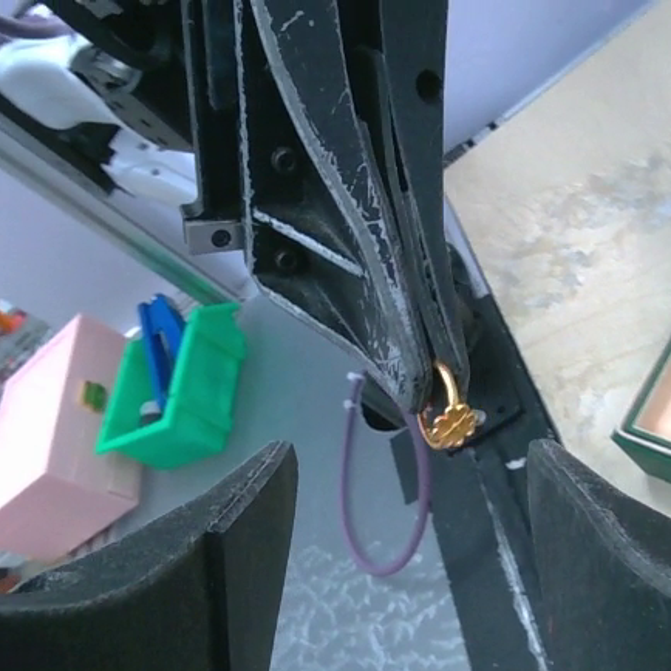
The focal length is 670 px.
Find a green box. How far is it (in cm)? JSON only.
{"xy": [184, 436], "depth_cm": 66.2}
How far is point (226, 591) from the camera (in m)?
0.091
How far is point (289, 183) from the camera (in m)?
0.191
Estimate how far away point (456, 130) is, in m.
0.749
